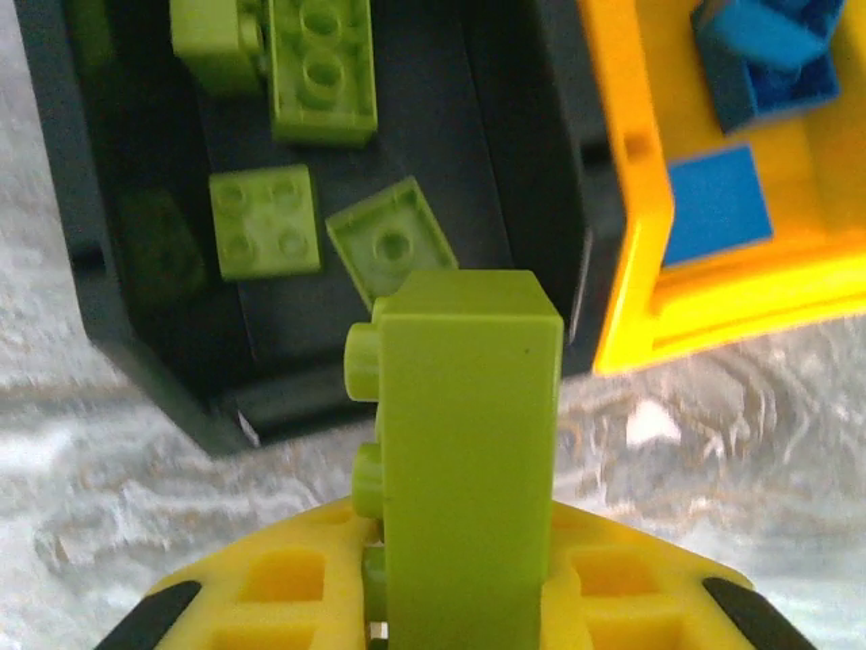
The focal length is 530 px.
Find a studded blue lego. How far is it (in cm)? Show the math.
Pixel: (720, 203)
Edges: (694, 158), (719, 251)
Size in the image = √((719 - 694)² + (251 - 158)²) = 96 px
Physical size ≈ 3.0 cm
Distance from the camera = focal length · physical size / size in the image = 530 · 3.0 / 96 = 16.6 cm
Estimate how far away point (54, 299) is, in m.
0.18
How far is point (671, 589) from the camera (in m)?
0.06
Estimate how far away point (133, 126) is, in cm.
13.3
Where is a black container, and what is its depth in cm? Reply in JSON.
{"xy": [491, 115], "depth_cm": 17.9}
